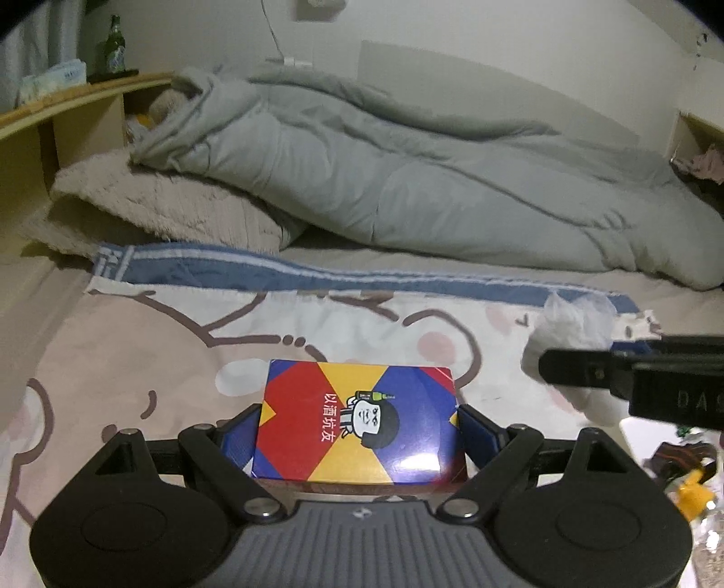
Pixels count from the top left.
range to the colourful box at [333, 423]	0.14 m
